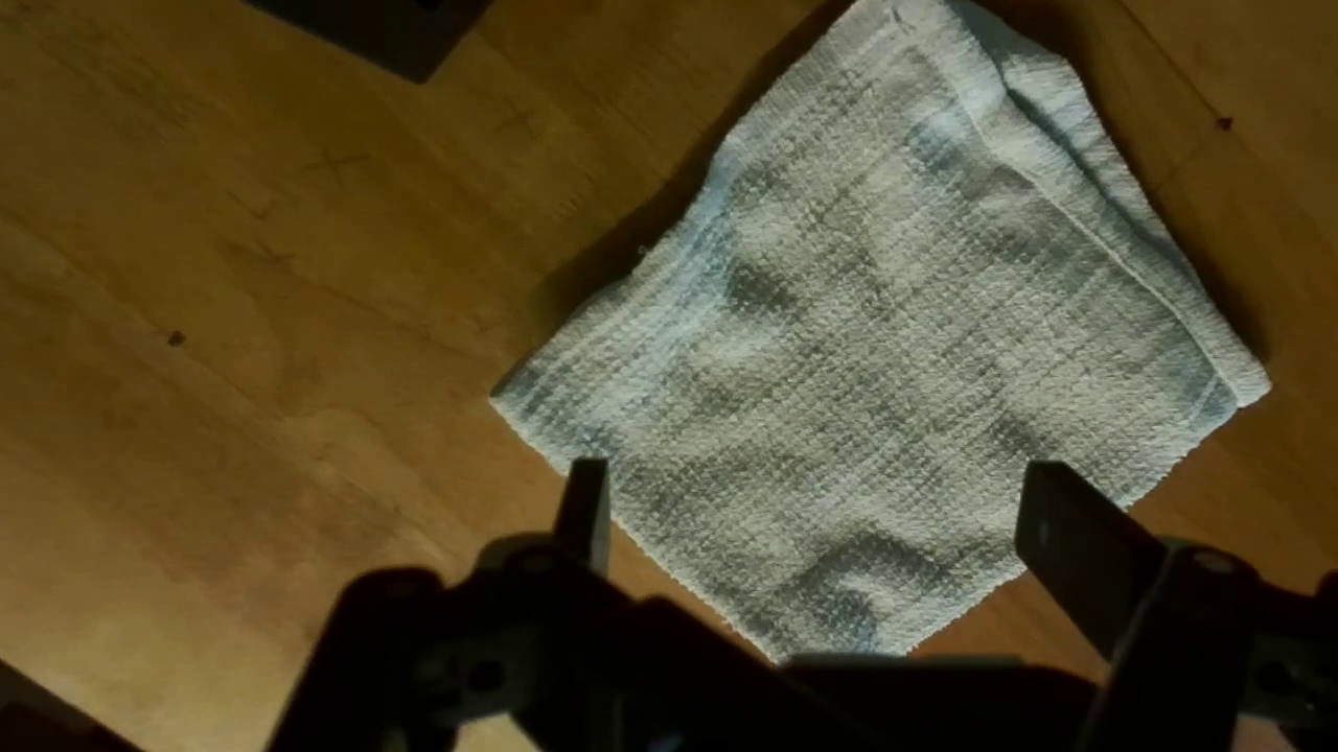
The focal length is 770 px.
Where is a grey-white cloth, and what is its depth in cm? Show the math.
Position in the image: (913, 314)
Edge pixels: (678, 579), (1111, 146)
Apparent size = √((1111 - 678)² + (579 - 146)²) = 612 px
Real size ≈ 21.7 cm
Distance from the camera = focal length × real size / apparent size = 770 × 21.7 / 612 = 27.3 cm
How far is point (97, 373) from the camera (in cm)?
27.6
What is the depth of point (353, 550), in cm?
29.5
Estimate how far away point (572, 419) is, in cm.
26.4
